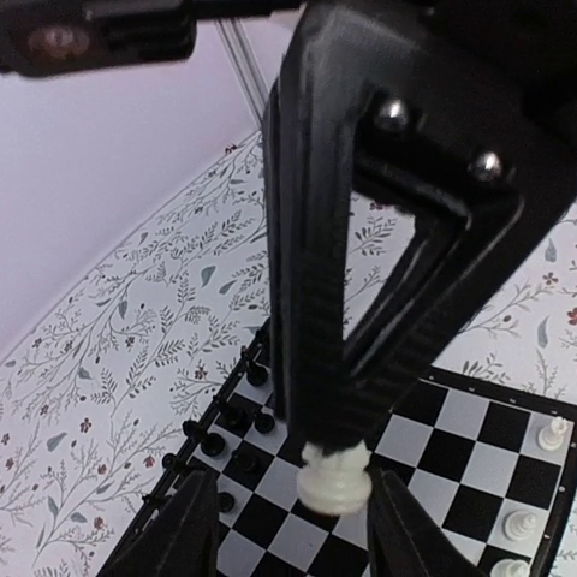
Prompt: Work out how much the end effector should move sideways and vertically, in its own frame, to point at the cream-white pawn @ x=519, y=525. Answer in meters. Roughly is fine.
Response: 0.14 meters right, 0.13 meters down.

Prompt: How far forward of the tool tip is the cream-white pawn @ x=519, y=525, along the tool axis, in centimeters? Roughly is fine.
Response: Approximately 5 centimeters.

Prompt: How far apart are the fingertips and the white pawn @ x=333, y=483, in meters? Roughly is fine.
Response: Approximately 0.02 meters.

